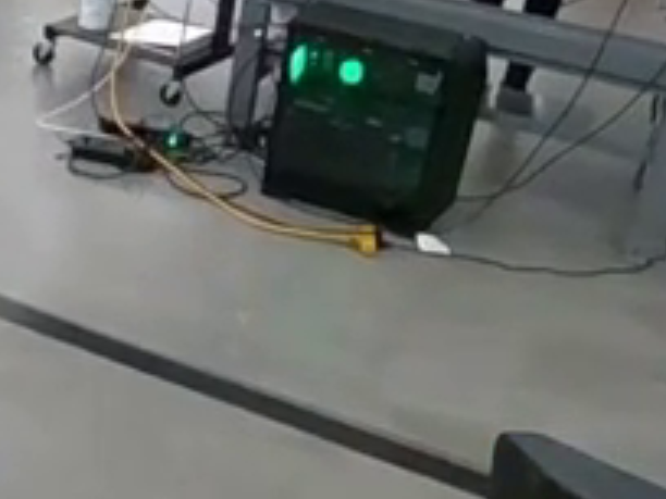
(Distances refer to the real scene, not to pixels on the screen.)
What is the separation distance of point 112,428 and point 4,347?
12.67 inches

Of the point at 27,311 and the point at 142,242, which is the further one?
the point at 142,242

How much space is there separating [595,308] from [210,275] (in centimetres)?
95.9

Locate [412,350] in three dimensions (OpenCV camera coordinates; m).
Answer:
(0.165, 0.225, 2.408)

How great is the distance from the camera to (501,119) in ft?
12.198

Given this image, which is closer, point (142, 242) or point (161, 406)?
point (161, 406)

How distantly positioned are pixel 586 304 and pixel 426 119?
2.005 feet

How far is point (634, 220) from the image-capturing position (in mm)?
3245

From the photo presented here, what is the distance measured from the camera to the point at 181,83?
3503mm

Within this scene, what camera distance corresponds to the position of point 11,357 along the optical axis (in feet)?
6.777

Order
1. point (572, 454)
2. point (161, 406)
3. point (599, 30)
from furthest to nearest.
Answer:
point (599, 30), point (161, 406), point (572, 454)

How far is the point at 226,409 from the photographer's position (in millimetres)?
2071

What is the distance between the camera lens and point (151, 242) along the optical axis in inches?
102.47

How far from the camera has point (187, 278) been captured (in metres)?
2.479

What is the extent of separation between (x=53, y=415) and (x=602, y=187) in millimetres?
2101

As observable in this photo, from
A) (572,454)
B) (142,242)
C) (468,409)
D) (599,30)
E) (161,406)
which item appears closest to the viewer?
(572,454)

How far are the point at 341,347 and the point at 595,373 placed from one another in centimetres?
57.6

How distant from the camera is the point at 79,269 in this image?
241.9 centimetres

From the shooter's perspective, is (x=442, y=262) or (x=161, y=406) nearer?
(x=161, y=406)

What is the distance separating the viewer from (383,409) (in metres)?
2.189

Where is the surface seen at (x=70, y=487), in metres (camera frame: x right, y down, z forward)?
(-0.453, 0.411, 1.772)

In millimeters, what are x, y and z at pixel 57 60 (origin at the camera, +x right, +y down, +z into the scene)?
(-955, -656, 3597)

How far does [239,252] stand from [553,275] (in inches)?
32.41
